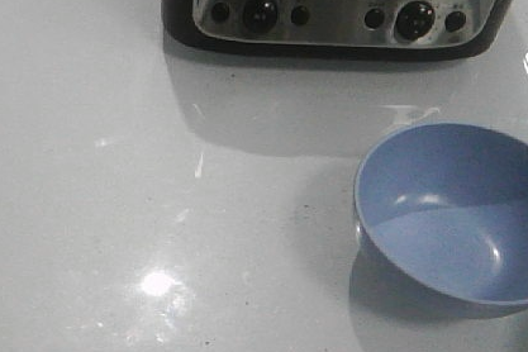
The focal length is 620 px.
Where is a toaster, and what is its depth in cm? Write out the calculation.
Location: (358, 24)
Endpoints: (165, 26), (499, 26)
Size in the image = 499 − 165 = 334 px
Physical size ≈ 25.5 cm
Depth = focal length × physical size / size in the image = 620 × 25.5 / 334 = 47.3 cm
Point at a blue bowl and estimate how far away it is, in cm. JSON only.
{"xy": [462, 208], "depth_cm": 42.4}
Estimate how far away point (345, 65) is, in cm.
51.4
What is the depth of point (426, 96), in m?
0.494
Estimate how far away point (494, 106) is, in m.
0.487
